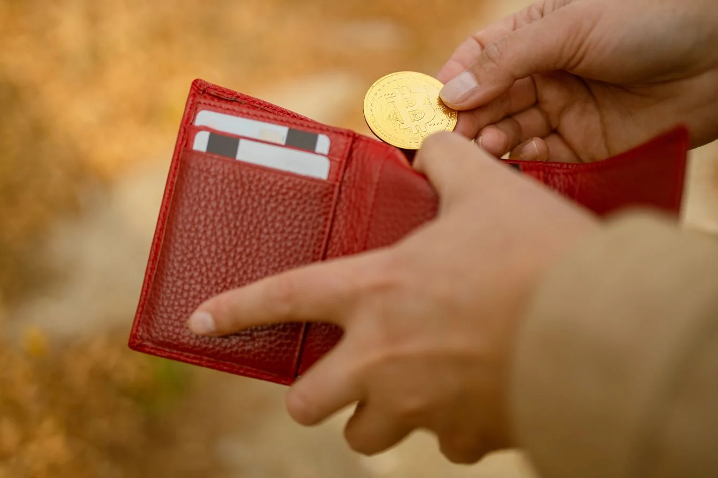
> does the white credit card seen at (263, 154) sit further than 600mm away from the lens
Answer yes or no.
No.
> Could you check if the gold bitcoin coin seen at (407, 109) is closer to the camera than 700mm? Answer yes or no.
Yes.
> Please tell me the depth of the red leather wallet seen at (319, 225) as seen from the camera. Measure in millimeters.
Approximately 265mm.
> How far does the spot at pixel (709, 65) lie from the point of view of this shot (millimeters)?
Approximately 345mm.
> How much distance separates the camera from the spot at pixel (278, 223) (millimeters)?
Approximately 265mm.
